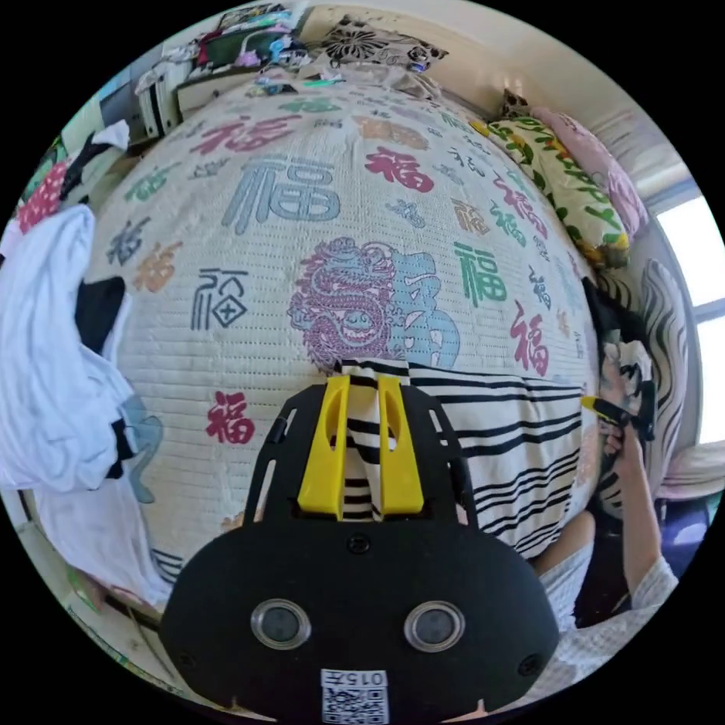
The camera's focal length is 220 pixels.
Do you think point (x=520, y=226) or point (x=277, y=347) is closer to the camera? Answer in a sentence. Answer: It looks like point (x=277, y=347) is nearer.
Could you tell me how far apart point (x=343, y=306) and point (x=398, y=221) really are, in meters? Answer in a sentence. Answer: It comes to 0.144 metres.
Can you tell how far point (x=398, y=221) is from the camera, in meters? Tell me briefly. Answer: 0.235 metres or so.
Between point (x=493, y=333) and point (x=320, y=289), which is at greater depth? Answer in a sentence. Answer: Point (x=493, y=333) is further away.
